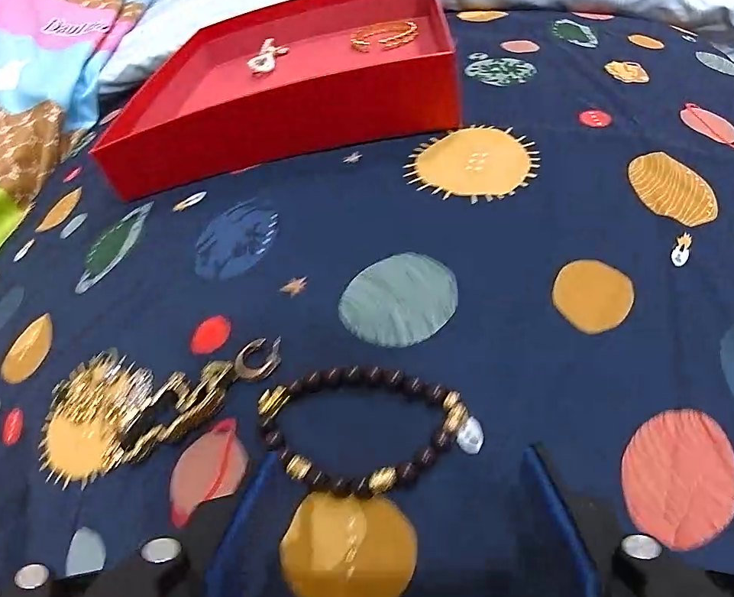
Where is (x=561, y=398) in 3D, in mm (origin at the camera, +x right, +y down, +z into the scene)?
(67, 34, 152)

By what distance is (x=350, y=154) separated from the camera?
26.8 centimetres

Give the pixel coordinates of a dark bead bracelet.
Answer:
[362,429]

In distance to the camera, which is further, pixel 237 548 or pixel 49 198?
pixel 49 198

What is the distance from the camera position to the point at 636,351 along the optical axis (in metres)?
0.156

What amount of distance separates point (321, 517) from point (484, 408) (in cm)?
6.7

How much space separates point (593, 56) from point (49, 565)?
18.42 inches

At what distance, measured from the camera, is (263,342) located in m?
0.196

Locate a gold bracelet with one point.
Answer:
[385, 35]

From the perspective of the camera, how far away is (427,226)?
0.218m

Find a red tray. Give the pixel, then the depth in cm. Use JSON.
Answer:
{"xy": [286, 127], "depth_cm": 26.3}

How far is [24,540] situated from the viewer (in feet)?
0.526

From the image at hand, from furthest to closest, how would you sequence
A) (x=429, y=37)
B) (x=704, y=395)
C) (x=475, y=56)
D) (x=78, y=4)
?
(x=78, y=4) > (x=429, y=37) > (x=475, y=56) > (x=704, y=395)

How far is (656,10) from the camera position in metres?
0.350

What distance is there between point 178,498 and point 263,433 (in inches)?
1.74

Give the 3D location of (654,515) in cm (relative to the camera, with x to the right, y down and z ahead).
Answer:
(9.1, 6.8, 11.8)

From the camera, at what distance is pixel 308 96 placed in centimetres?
24.6

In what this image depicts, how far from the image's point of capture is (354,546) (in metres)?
0.138

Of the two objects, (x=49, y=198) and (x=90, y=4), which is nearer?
(x=49, y=198)

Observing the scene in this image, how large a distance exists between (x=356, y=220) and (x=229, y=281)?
0.227 ft
